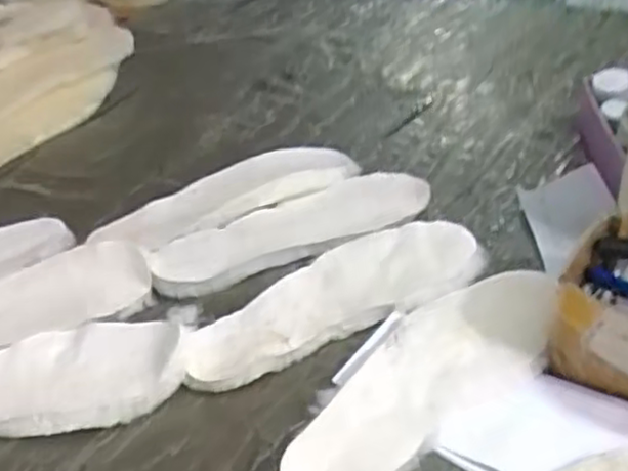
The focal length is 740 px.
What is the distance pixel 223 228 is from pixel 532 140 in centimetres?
34.3

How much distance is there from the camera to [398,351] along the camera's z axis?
543mm

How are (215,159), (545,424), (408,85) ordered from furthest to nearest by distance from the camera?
(408,85), (215,159), (545,424)

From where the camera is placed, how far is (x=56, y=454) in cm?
52.2

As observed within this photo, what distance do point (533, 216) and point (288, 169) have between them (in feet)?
0.784

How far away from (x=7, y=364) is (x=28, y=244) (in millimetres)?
159

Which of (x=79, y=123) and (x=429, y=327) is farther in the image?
(x=79, y=123)

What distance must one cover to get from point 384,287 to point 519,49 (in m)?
0.486

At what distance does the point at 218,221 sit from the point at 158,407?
211 mm

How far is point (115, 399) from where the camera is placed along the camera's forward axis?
1.755 ft

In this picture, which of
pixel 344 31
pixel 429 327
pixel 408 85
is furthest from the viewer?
pixel 344 31

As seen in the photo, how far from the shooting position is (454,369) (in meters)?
0.533

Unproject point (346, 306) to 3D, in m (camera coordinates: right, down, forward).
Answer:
(0.026, 0.057, 0.602)

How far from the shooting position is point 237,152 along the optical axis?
80.8 centimetres

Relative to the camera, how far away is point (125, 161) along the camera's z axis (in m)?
0.880

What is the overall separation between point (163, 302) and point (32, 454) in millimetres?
169

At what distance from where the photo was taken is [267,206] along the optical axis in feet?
2.358

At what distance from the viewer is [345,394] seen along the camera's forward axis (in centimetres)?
51.4

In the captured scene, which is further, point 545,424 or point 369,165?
point 369,165

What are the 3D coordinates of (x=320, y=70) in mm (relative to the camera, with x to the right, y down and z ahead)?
(8, -219, 988)

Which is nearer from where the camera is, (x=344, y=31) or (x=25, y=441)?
(x=25, y=441)

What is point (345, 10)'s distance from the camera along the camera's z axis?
3.688ft

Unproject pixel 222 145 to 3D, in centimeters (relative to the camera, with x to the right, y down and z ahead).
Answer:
(-10.2, -10.0, 82.5)
